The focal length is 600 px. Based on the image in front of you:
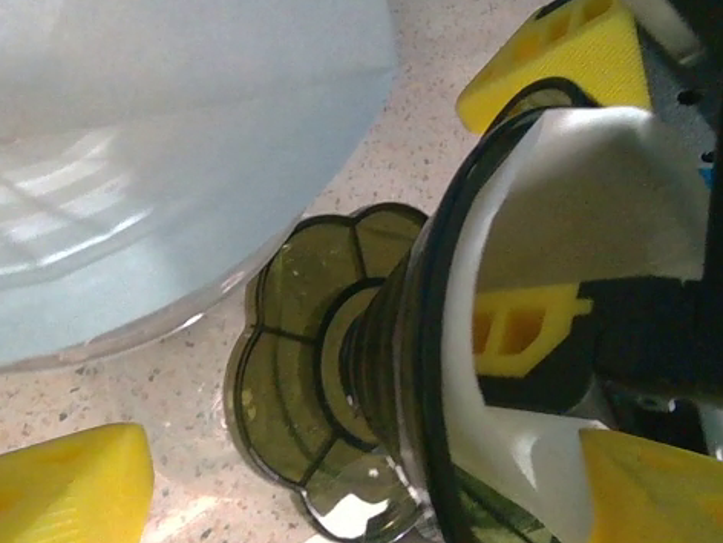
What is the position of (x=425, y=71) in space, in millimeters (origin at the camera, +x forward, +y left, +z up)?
(361, -39, 123)

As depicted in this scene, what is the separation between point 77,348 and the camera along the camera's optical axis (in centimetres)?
6.7

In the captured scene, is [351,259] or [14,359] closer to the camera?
[14,359]

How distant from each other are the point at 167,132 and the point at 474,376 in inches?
2.94

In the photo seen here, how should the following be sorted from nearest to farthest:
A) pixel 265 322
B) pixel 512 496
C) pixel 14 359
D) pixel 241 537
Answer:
pixel 14 359 < pixel 512 496 < pixel 265 322 < pixel 241 537

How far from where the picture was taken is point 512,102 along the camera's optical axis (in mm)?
167

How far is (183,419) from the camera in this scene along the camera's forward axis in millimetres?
253

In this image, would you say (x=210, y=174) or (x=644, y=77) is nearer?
(x=210, y=174)

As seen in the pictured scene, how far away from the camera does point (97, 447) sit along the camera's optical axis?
0.08m

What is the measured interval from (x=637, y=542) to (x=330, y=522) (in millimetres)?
99

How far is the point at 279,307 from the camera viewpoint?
0.16 meters

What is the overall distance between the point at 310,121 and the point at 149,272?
37 millimetres

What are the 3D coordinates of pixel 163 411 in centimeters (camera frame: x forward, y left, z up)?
(24.9, 8.2, -5.8)

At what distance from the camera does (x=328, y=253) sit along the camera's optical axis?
166 millimetres

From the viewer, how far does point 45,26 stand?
0.12 m

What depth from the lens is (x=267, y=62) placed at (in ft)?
0.35

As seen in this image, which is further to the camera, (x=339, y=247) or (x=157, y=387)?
(x=157, y=387)

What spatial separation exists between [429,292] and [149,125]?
72 mm

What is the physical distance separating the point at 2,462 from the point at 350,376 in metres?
0.09

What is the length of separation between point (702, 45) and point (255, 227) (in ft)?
0.21

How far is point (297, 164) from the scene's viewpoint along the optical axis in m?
0.09

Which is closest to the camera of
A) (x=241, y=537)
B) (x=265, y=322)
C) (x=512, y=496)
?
(x=512, y=496)

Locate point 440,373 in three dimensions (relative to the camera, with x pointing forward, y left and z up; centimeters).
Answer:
(8.8, -1.1, -1.5)
